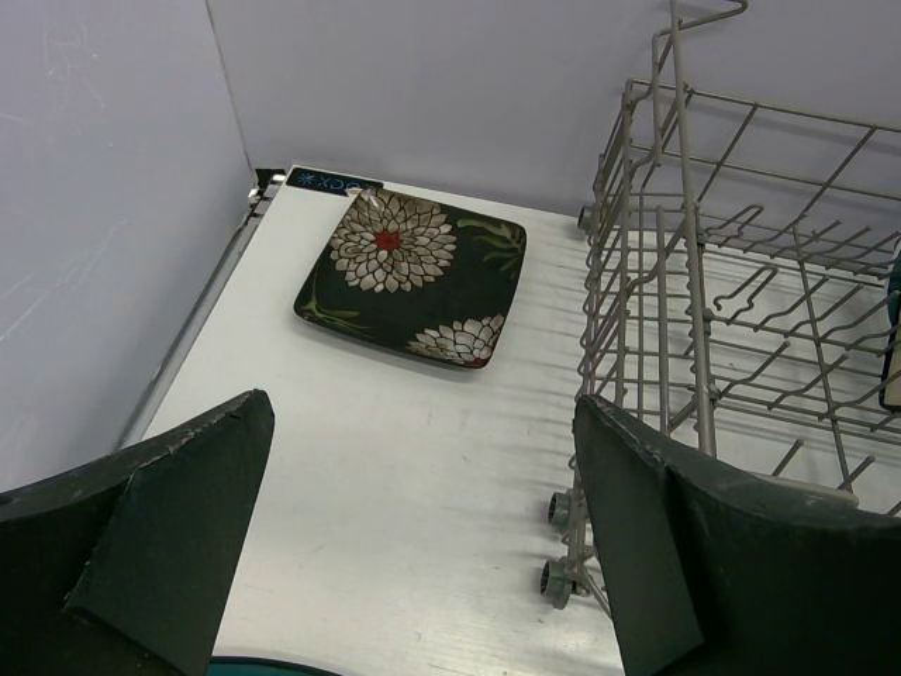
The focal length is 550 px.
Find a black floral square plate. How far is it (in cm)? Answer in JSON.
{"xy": [414, 275], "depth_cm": 56.0}
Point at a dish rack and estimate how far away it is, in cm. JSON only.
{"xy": [736, 310], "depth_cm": 55.2}
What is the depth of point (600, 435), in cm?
12.5
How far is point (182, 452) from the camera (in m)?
0.100
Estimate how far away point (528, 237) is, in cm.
61.2
